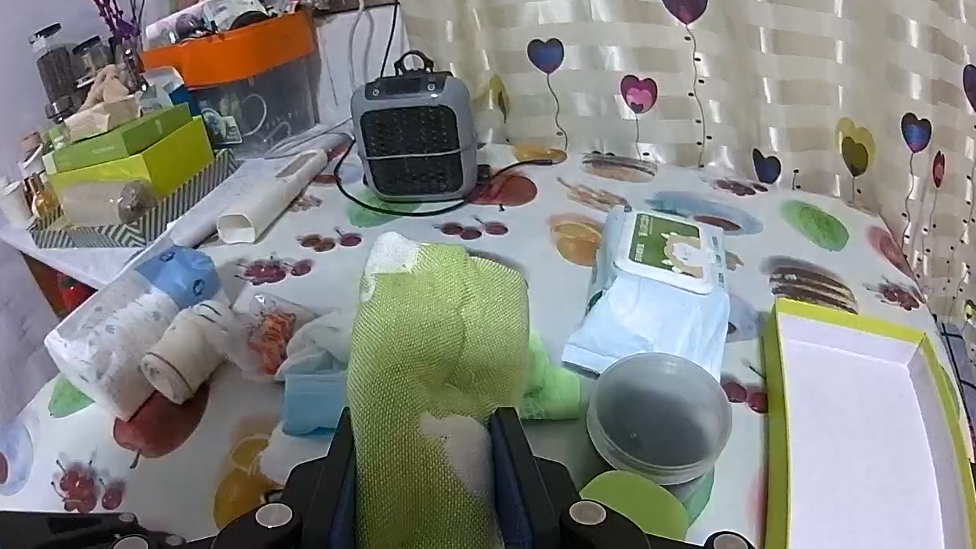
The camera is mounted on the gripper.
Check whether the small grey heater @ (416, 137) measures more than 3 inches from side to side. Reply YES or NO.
YES
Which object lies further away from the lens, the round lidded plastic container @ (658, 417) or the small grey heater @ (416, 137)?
the small grey heater
